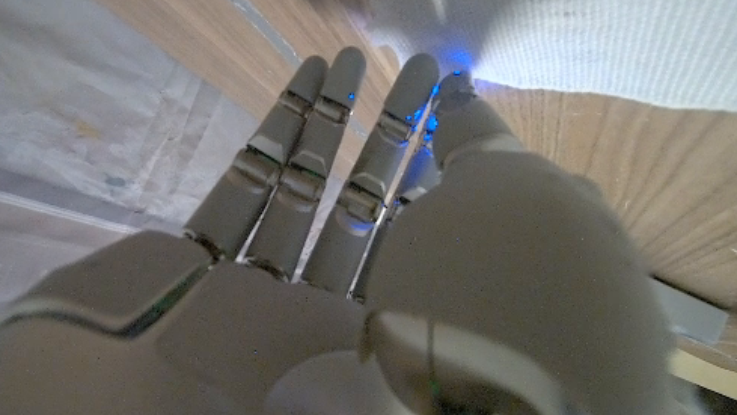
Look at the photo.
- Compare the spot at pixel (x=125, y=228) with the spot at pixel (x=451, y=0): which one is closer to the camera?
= spot at pixel (x=451, y=0)
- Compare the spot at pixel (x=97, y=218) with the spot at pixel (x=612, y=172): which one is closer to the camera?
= spot at pixel (x=612, y=172)
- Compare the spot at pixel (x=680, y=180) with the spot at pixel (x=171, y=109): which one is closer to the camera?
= spot at pixel (x=680, y=180)
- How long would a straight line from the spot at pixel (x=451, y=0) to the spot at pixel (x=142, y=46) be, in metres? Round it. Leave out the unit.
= 0.40
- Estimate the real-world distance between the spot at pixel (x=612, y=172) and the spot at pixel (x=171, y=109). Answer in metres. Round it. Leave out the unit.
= 0.45
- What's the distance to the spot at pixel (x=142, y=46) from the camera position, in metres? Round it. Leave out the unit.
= 0.36
